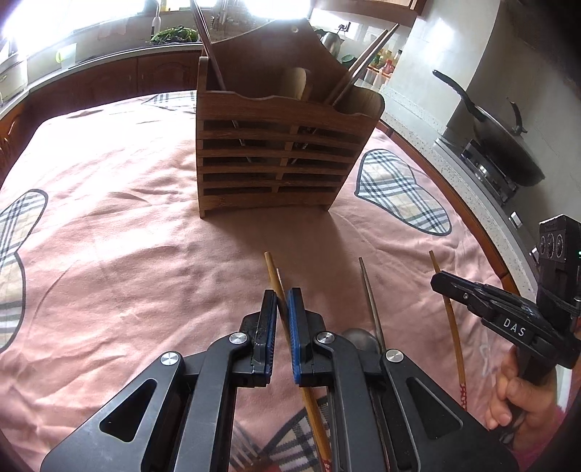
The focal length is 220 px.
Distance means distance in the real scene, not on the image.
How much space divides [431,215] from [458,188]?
0.167 m

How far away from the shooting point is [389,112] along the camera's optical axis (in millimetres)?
480

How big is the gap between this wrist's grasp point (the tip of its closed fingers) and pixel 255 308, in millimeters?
37

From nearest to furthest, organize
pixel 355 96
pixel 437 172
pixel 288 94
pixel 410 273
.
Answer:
1. pixel 288 94
2. pixel 355 96
3. pixel 410 273
4. pixel 437 172

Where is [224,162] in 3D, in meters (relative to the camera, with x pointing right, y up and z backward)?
(-0.043, 0.059, -0.162)

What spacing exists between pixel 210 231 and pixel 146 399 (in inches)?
6.17

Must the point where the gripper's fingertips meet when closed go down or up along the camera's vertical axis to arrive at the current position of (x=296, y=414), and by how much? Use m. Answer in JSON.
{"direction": "down", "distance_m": 0.083}

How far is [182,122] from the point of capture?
0.958 feet

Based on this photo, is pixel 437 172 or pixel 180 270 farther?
pixel 437 172

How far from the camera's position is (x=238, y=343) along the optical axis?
0.071 meters

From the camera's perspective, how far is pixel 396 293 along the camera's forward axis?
19.4cm

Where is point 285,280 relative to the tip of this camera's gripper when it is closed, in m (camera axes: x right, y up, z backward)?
(0.005, 0.001, -0.047)

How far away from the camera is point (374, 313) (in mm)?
175

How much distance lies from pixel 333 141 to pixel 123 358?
0.227m

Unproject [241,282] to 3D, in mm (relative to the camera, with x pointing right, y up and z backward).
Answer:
(-29, -34, -168)

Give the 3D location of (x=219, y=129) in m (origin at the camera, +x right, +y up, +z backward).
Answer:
(-0.041, 0.074, -0.136)

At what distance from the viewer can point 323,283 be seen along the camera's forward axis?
0.185m

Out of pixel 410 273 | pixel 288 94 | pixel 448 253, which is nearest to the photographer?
pixel 288 94

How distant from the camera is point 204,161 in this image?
155 mm

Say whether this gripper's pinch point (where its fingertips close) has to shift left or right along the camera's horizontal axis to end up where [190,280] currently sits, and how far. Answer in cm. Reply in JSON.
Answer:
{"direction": "left", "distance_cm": 6.7}

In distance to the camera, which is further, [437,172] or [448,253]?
[437,172]

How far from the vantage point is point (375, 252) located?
0.730 ft

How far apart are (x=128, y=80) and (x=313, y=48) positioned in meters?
1.176

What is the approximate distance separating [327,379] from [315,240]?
159 millimetres

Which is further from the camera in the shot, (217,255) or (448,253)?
(448,253)

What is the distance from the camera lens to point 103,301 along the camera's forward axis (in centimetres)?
12.4

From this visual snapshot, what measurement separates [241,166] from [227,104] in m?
0.055
